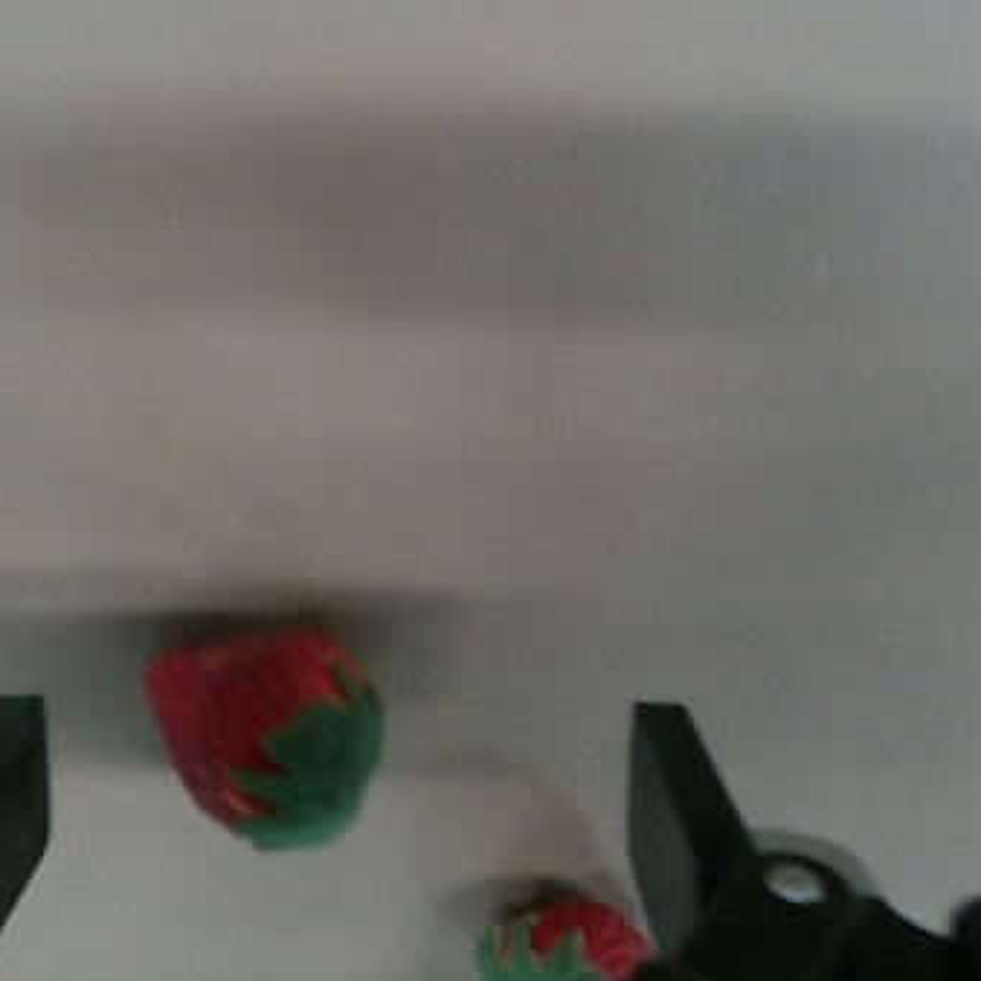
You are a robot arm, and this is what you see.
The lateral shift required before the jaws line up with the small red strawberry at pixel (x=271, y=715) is 1.2 cm left.
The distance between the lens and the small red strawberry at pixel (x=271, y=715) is 16.8 cm.
